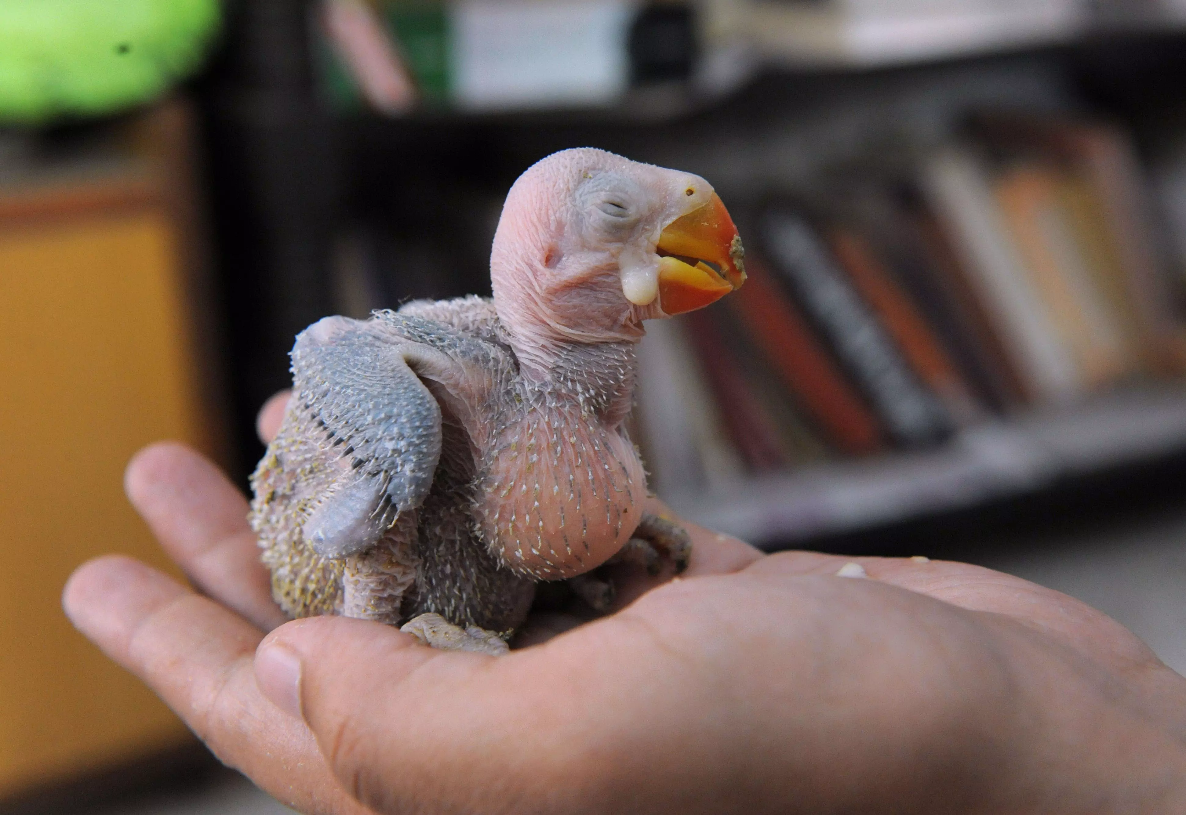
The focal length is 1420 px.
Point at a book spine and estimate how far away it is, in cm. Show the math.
Pixel: (999, 275)
Edges: (940, 154), (1060, 399)
Size in pixels = sqrt((1060 - 940)^2 + (399 - 154)^2) = 273 px
Physical size ≈ 20.0 cm
Depth = focal length * physical size / size in pixels = 1420 * 20.0 / 273 = 104.0 cm
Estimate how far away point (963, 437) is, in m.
1.02
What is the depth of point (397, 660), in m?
0.45
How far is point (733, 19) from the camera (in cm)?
93.3
